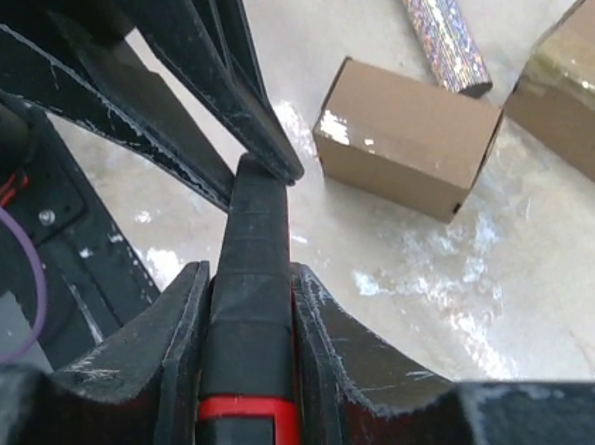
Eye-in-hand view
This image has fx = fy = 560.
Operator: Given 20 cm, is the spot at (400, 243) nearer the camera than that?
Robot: no
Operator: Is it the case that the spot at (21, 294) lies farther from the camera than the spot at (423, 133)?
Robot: yes
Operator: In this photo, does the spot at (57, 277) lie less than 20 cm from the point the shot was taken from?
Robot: no
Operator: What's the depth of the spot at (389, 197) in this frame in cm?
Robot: around 44.9 cm
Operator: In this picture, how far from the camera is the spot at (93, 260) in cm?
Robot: around 47.4 cm
